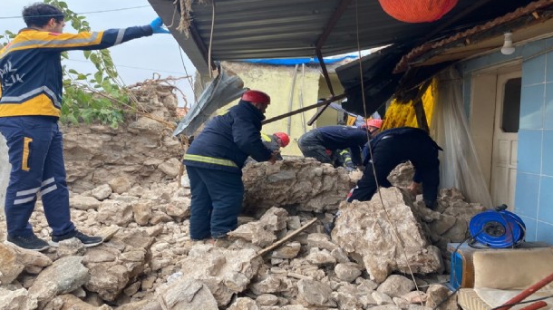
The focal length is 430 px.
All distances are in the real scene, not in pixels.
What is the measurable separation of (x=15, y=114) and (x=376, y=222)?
281cm

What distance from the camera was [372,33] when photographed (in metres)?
4.18

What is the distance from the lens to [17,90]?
9.94ft

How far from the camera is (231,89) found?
4.40 meters

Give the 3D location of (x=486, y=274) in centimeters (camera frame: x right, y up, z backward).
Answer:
(132, -75, -272)

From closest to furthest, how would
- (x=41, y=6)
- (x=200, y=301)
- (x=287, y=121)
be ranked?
(x=200, y=301)
(x=41, y=6)
(x=287, y=121)

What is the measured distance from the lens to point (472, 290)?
2679 millimetres

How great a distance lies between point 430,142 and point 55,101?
3.45 meters

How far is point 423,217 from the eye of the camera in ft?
13.3

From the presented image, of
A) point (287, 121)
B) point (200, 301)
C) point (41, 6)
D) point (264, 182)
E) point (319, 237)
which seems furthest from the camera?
point (287, 121)

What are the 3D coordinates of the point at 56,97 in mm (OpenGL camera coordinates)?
(-1642, 430, -3186)

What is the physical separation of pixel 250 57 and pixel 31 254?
3.04 meters

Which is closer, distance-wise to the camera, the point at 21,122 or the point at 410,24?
the point at 21,122

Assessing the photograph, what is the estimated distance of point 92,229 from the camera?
170 inches

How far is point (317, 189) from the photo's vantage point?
190 inches

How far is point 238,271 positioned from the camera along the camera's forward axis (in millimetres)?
2974

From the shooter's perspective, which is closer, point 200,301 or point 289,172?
point 200,301

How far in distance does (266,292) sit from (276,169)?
2.16 meters

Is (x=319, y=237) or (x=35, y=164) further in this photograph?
(x=319, y=237)

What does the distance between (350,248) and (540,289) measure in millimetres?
1328

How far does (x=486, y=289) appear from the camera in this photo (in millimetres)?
2672

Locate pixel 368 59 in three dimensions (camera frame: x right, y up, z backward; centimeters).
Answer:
(102, 106, -476)

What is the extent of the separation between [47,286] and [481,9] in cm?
377
